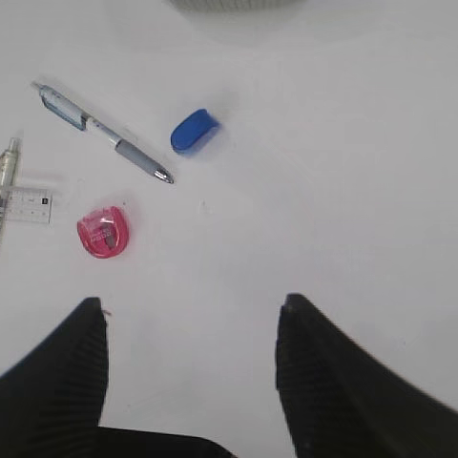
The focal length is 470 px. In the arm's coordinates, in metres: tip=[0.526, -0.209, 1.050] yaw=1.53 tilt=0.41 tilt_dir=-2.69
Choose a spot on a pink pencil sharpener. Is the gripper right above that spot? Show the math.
Pink pencil sharpener: at (103, 228)
Spot straight below the gripper: (247, 220)
Error right in the image ≈ -0.116 m
Error up in the image ≈ -0.007 m
Image right, in the arm's axes = (cos(yaw), sin(yaw)) = (cos(1.53), sin(1.53)) = (0.041, 0.999)
Image up, in the arm's axes = (-sin(yaw), cos(yaw)) = (-0.999, 0.041)
Move = error right * image right + error up * image up = -0.116 * (0.041, 0.999) + (-0.007) * (-0.999, 0.041) = (0.002, -0.116) m
Goal = tip + move = (0.526, -0.209) + (0.002, -0.116) = (0.528, -0.325) m
Length of the move = sqrt(0.002^2 + (-0.116)^2) = 0.116 m
Lined up (within 0.02 m)? 0.116 >= 0.02, so no
